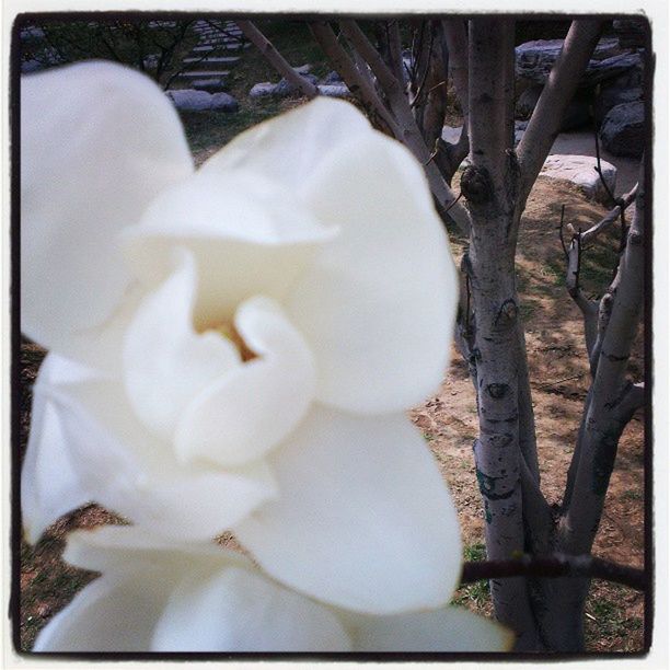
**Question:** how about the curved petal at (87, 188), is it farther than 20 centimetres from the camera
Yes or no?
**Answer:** Yes

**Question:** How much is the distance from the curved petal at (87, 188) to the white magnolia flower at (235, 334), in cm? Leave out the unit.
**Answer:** 4.6

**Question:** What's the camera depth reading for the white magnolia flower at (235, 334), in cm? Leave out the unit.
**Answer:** 26.2

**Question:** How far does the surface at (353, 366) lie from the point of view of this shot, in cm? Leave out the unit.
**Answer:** 25.9

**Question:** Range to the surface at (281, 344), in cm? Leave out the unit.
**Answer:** 25.0

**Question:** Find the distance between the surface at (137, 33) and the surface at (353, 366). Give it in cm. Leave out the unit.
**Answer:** 15.2

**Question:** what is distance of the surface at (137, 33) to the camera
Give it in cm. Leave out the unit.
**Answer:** 35.6

